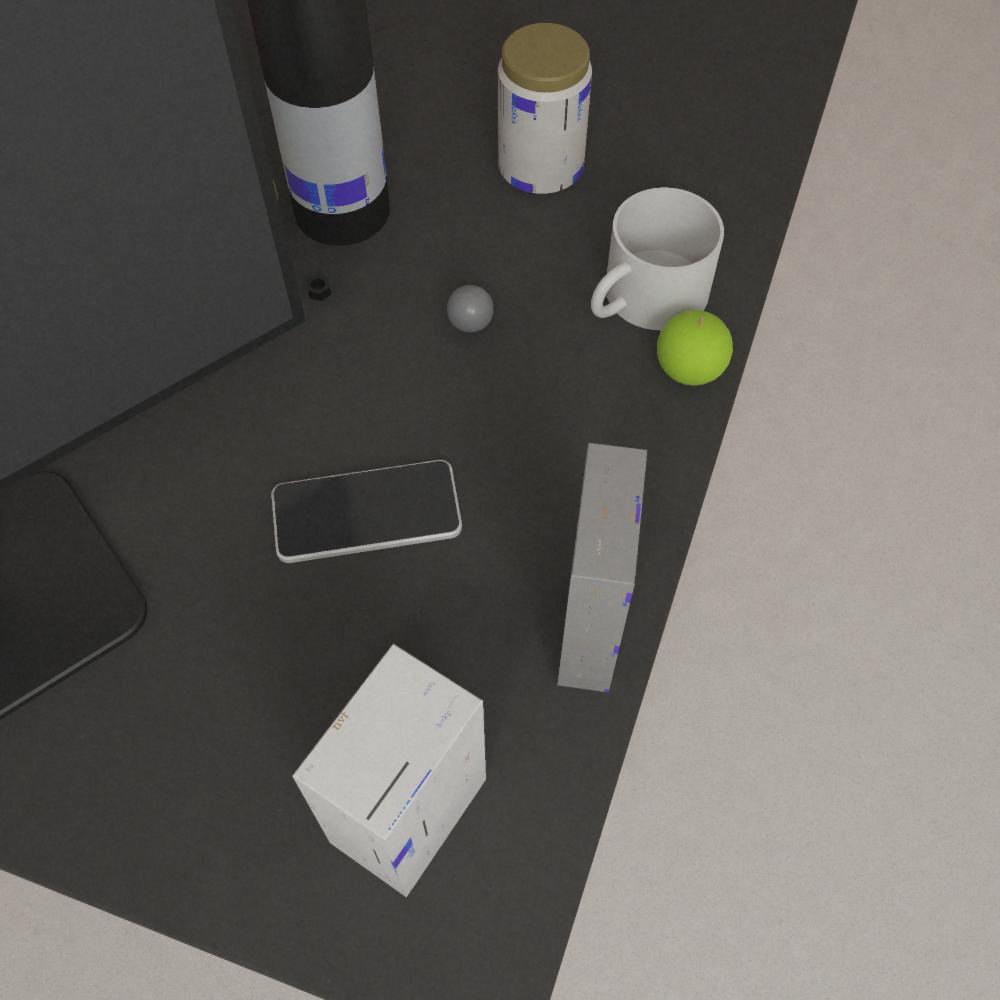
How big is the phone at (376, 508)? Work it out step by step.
Actual size ~ 14.1 cm
Opposite edges: (274, 524), (456, 497)
Size in pixels = sqrt((456 - 274)**2 + (524 - 497)**2) = 184 px
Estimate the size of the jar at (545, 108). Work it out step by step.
Actual size ~ 14.5 cm
Opposite edges: (545, 23), (545, 193)
Size in pixels = 193 - 23 = 170 px
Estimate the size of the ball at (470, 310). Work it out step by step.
Actual size ~ 3.8 cm
Opposite edges: (470, 285), (470, 331)
Size in pixels = 331 - 285 = 46 px
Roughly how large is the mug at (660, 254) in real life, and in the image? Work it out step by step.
Actual size ~ 11.8 cm
Opposite edges: (642, 327), (677, 189)
Size in pixels = sqrt((677 - 642)**2 + (327 - 189)**2) = 142 px
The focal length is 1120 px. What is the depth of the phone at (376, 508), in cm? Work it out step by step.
Depth = focal length * actual size / size in pixels = 1120 * 14.1 / 184 = 85.8 cm
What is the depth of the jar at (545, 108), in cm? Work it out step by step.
Depth = focal length * actual size / size in pixels = 1120 * 14.5 / 170 = 95.5 cm
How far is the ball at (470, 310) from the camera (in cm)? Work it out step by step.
Depth = focal length * actual size / size in pixels = 1120 * 3.8 / 46 = 92.5 cm
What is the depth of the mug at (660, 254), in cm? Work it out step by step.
Depth = focal length * actual size / size in pixels = 1120 * 11.8 / 142 = 93.1 cm
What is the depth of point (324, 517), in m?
0.860
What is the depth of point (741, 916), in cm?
145.7
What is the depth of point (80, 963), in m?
1.428
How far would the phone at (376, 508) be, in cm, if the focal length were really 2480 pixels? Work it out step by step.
Depth = focal length * actual size / size in pixels = 2480 * 14.1 / 184 = 190.0 cm
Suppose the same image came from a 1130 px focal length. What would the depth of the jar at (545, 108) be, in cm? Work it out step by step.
Depth = focal length * actual size / size in pixels = 1130 * 14.5 / 170 = 96.4 cm
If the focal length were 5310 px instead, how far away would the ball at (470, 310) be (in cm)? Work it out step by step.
Depth = focal length * actual size / size in pixels = 5310 * 3.8 / 46 = 438.7 cm
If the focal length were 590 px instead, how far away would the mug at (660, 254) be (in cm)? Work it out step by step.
Depth = focal length * actual size / size in pixels = 590 * 11.8 / 142 = 49.0 cm
